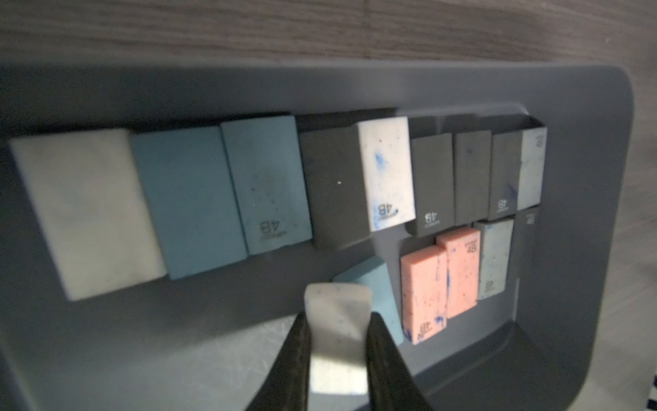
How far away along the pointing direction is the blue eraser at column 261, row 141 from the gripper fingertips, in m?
0.015 m
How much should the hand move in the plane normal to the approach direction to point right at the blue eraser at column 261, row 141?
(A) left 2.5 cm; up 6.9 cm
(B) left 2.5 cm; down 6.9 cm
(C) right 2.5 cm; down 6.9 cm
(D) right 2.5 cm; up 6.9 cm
A
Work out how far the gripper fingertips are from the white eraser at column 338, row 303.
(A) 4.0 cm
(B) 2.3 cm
B
